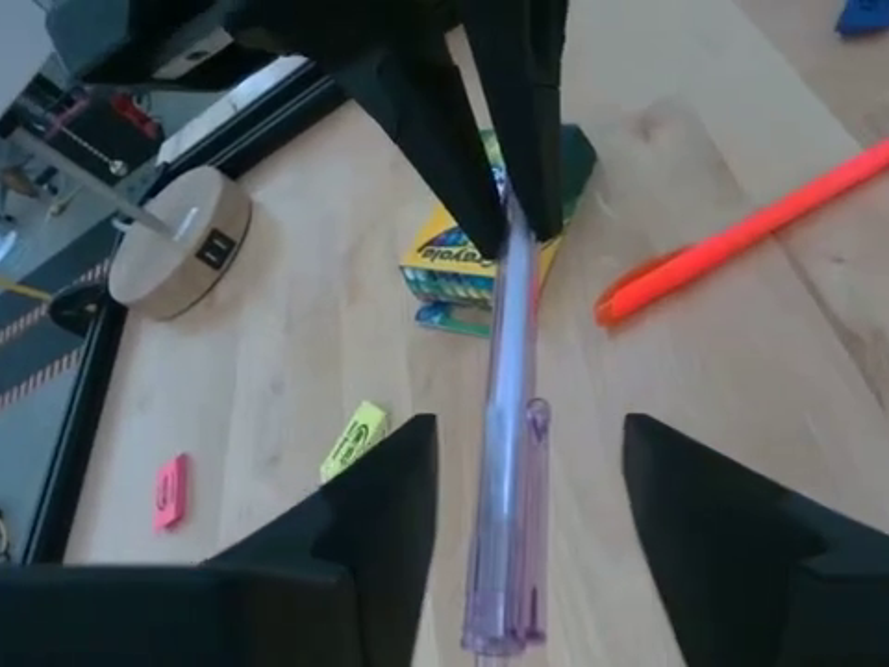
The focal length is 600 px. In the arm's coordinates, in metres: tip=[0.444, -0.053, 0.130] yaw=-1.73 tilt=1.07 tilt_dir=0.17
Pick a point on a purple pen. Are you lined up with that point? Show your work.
Purple pen: pixel (508, 462)
Going straight down, the gripper lands at: (533, 443)
Offset right in the picture: about -0.001 m
Offset up in the picture: about -0.007 m
Picture right, in the arm's axes = (cos(yaw), sin(yaw)) = (cos(-1.73), sin(-1.73)) = (-0.159, -0.987)
Picture up, in the arm's axes = (-sin(yaw), cos(yaw)) = (0.987, -0.159)
Move = offset right * picture right + offset up * picture up = -0.001 * (-0.159, -0.987) + (-0.007) * (0.987, -0.159) = (-0.007, 0.002) m
Target = tip + move = (0.444, -0.053) + (-0.007, 0.002) = (0.437, -0.051) m
Length of the move = sqrt((-0.007)^2 + 0.002^2) = 0.007 m
Lined up (within 0.02 m)? 0.007 < 0.02, so yes
